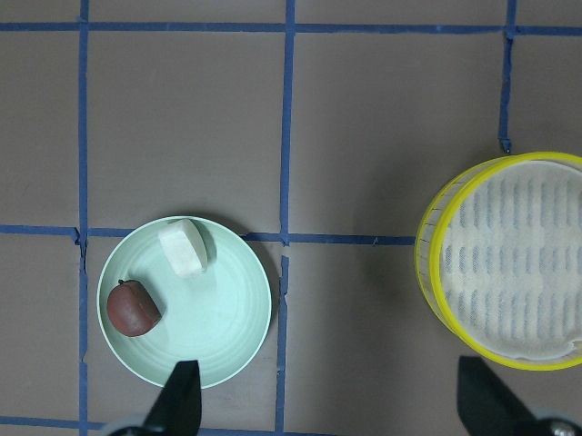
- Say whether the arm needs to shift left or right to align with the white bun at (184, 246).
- left
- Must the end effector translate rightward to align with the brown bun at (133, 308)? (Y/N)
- N
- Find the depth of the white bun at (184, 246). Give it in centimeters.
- 46.8 cm
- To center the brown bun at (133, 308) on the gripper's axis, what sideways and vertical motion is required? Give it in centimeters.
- left by 19.2 cm and down by 7.5 cm
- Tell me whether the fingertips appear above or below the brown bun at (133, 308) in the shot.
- below
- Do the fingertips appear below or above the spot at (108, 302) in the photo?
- below
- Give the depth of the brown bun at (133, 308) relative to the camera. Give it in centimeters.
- 47.0 cm
